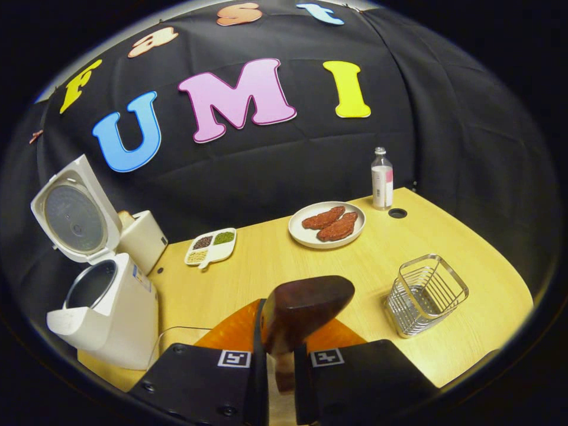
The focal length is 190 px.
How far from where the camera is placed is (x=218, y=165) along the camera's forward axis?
0.600 meters

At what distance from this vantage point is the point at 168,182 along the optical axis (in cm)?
58.6

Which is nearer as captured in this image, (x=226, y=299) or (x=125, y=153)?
(x=226, y=299)

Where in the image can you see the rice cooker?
(104, 307)

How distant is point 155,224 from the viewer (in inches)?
22.64

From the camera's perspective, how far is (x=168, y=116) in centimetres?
48.0

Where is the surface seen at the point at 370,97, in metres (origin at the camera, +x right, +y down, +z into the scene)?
(0.358, -0.535, 0.574)

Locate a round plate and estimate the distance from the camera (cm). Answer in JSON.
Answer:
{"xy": [326, 223], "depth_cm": 48.5}

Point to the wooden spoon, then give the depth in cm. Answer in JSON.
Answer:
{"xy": [306, 307], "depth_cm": 5.4}

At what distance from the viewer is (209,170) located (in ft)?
1.972

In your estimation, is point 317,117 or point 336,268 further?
point 317,117

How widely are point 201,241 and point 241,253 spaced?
6.77 inches

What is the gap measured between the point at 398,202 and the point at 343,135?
0.338 meters

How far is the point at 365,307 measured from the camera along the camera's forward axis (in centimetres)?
25.0

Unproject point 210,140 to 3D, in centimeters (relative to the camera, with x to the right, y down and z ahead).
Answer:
(-24.3, -27.6, 55.7)

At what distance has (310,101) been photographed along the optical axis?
0.554 metres

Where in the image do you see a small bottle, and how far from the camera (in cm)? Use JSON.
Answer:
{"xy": [382, 178], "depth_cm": 45.4}

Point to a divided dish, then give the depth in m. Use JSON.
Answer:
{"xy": [210, 246], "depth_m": 0.516}

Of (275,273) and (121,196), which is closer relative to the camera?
(275,273)

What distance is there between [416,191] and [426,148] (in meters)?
0.266

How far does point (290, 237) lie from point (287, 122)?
428mm

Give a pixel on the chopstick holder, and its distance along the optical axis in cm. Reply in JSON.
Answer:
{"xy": [425, 294], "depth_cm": 21.7}

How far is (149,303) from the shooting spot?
0.943 ft
